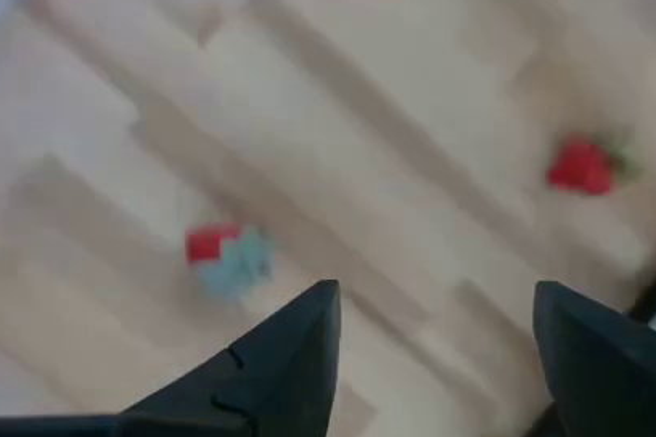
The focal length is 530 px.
(1) Must the jaws be moved left so they line up with the red strawberry at x=584, y=166? Write 1 for yes and 0 for no.
Solution: 0
(2) How far does the hand have to reach forward to get level with the red strawberry at x=584, y=166 in inches?
Solution: About 6.9 inches.
